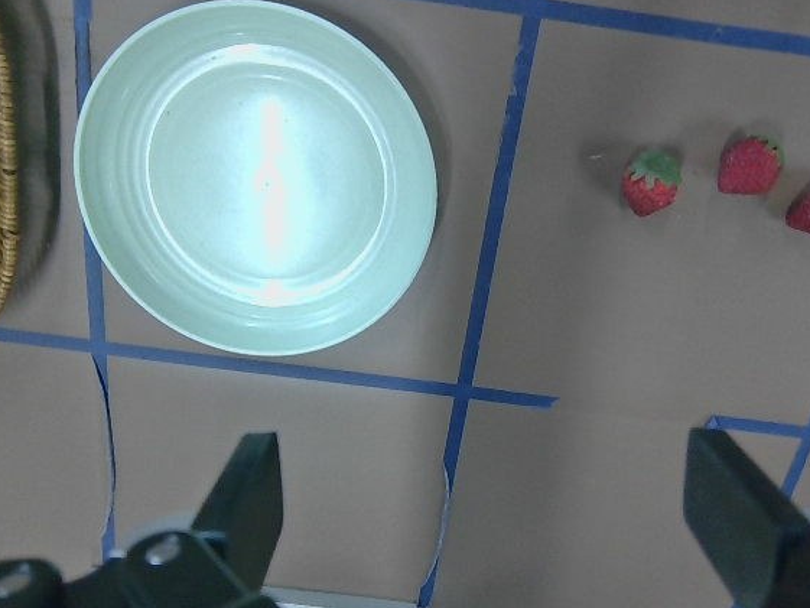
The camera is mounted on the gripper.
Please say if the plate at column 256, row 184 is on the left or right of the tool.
My answer: left.
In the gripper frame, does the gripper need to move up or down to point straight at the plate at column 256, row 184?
Shift up.
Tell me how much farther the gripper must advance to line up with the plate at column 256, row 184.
23.6 centimetres in the pointing direction.
